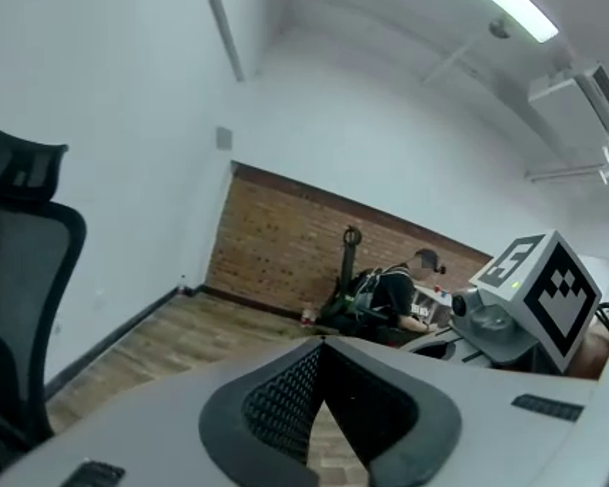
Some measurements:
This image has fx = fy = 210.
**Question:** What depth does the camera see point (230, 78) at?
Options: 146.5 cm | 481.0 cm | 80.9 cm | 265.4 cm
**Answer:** 146.5 cm

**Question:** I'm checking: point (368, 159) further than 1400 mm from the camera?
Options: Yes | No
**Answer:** Yes

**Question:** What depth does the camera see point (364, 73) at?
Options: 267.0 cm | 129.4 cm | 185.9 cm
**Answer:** 185.9 cm

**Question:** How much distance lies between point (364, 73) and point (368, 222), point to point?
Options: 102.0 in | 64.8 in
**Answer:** 64.8 in

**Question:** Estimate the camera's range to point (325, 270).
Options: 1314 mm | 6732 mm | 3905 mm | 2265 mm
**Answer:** 2265 mm

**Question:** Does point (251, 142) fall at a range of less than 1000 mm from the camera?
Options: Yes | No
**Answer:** No

